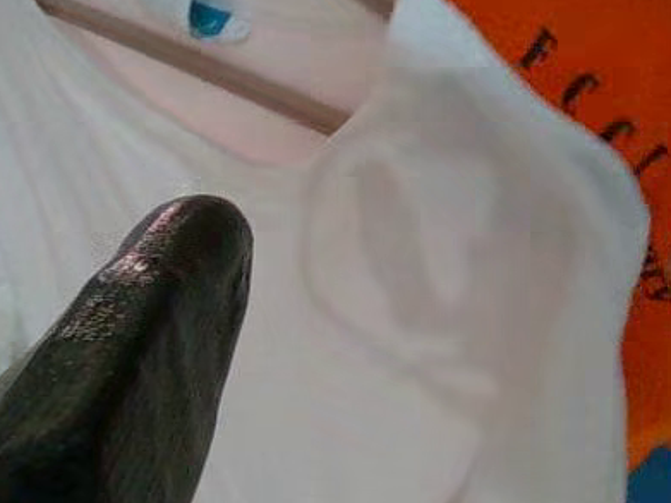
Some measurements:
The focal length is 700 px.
> How far away from the viewer does the spot at (117, 373) sit (m)? Reply in plain English.
As far as I can tell, the spot at (117, 373) is 0.066 meters from the camera.
> In this picture, how far from the camera is the spot at (326, 162) (m)? Reply in plain English.
The range from the camera to the spot at (326, 162) is 0.246 meters.
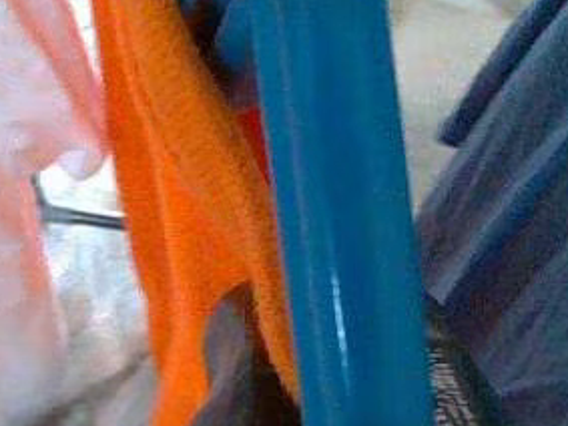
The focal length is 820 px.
> How far away from the viewer does the spot at (284, 378) sit (m)? Reply in plain English.
As far as I can tell, the spot at (284, 378) is 0.071 meters from the camera.
> In this picture, how far from the camera is the spot at (392, 159) (m)? Reply in plain English.
The range from the camera to the spot at (392, 159) is 0.060 meters.
